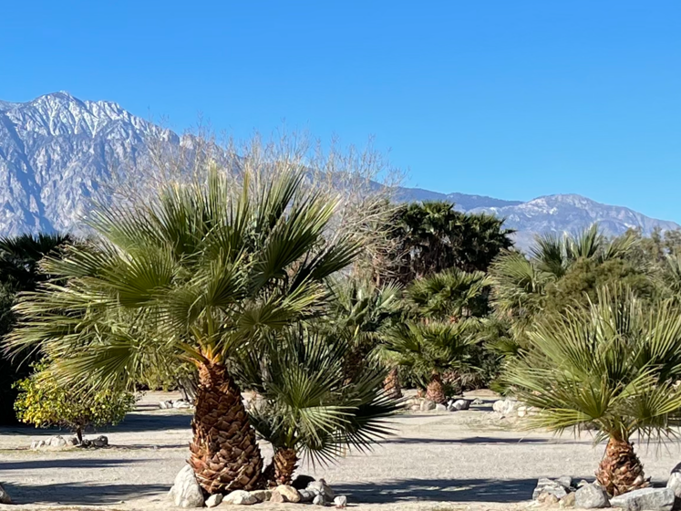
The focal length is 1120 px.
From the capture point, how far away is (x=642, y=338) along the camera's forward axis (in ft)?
38.8

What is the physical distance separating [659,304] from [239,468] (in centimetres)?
496

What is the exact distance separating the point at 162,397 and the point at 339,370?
1197 inches

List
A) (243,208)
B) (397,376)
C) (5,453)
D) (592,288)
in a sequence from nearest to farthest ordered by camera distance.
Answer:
(243,208) → (5,453) → (592,288) → (397,376)

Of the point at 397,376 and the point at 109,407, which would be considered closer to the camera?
the point at 109,407

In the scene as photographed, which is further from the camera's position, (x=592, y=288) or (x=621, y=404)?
(x=592, y=288)

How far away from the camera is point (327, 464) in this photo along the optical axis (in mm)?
16752

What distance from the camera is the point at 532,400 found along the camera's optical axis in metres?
11.9

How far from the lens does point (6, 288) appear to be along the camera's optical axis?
2639cm

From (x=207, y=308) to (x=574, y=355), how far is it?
3827mm

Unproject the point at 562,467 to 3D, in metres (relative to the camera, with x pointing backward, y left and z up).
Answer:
(-17.13, -3.31, -3.17)

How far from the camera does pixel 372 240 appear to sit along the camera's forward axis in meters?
43.9

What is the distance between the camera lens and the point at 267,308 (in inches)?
451

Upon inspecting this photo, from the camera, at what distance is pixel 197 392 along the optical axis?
1196 cm

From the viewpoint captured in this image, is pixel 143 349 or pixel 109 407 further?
pixel 109 407

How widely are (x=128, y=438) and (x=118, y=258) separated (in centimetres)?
1245

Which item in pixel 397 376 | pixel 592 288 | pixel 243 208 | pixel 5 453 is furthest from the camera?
pixel 397 376

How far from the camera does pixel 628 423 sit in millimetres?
11706

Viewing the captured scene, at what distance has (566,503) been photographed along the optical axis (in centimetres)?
1173

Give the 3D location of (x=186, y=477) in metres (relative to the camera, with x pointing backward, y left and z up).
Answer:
(-11.87, 1.64, -2.37)

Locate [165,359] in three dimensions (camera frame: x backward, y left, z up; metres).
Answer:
(-11.86, 1.87, -1.12)

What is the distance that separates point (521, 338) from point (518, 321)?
172 inches

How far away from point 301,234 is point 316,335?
1.38 metres
